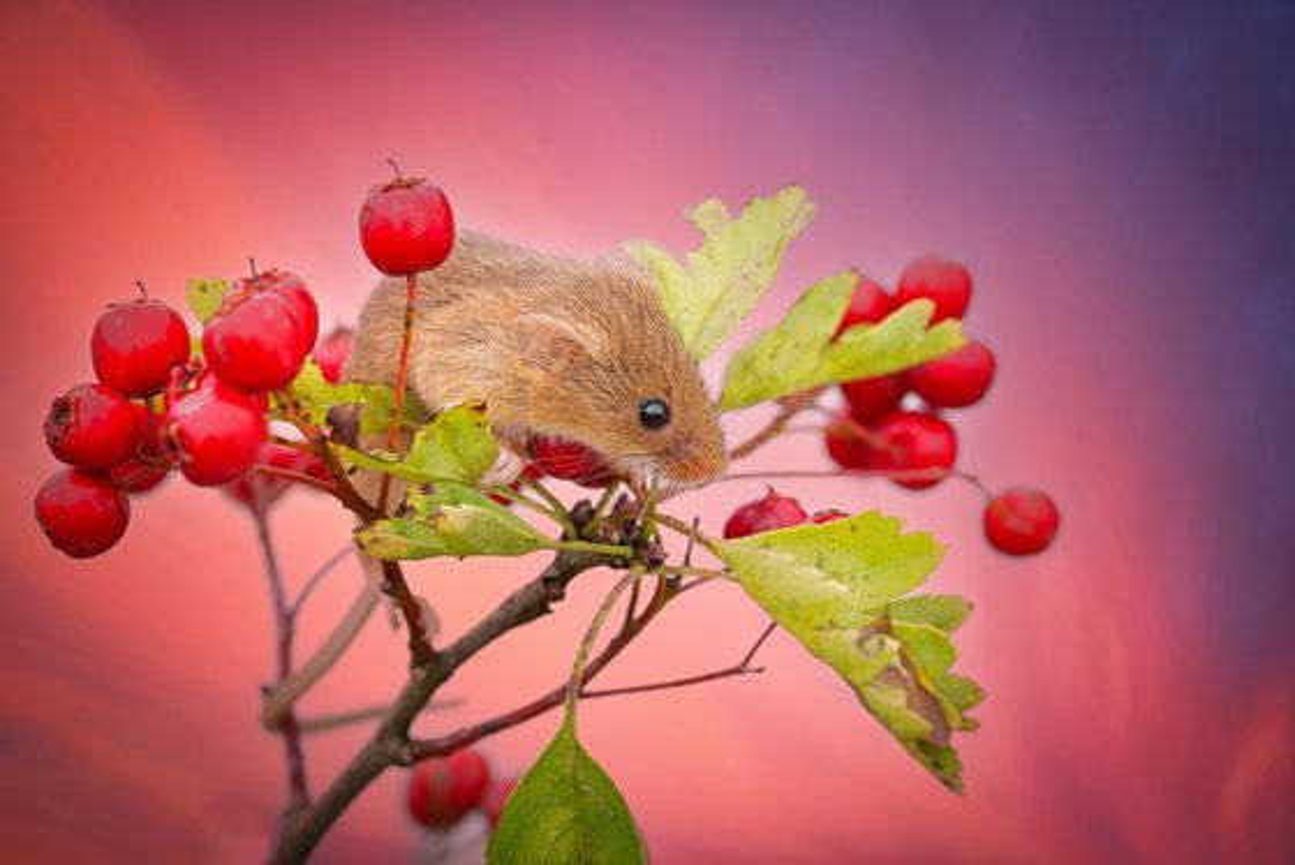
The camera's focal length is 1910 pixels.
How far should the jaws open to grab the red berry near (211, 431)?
1.1 centimeters
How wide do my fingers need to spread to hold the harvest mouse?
2.7 centimeters
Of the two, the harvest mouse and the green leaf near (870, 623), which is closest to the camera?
The green leaf
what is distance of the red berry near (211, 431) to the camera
18.5 centimeters
